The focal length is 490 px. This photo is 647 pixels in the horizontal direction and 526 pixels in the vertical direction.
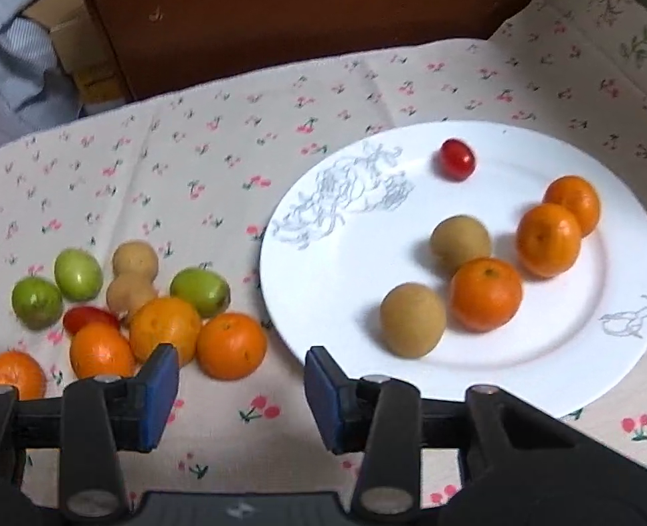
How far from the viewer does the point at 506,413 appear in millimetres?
85

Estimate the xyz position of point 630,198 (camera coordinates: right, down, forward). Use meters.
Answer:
(0.170, -0.032, 0.234)

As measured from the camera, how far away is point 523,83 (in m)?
0.353

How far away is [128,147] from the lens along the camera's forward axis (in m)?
0.369

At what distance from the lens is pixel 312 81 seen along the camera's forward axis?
39.0 cm

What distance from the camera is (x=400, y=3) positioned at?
39.5 cm

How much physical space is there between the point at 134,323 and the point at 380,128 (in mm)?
212

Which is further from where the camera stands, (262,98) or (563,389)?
(262,98)

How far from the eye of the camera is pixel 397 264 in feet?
0.802

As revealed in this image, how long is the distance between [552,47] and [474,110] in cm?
9.5

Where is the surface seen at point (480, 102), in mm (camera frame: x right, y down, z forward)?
(118, -114, 341)

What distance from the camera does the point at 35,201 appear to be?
13.53 inches

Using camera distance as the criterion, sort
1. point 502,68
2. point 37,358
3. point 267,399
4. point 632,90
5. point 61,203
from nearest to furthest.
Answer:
point 267,399 → point 37,358 → point 632,90 → point 61,203 → point 502,68

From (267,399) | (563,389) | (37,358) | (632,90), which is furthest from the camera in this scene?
(632,90)

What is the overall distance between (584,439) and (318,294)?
0.552 ft

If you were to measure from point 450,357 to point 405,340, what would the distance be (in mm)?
24

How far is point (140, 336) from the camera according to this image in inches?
8.21

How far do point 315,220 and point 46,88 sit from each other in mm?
557

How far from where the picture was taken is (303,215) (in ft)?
0.874

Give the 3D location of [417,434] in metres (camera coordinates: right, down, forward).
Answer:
(0.016, 0.028, 0.079)

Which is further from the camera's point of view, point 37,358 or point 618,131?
point 618,131

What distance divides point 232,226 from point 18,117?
485mm

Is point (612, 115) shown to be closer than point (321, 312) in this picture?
No
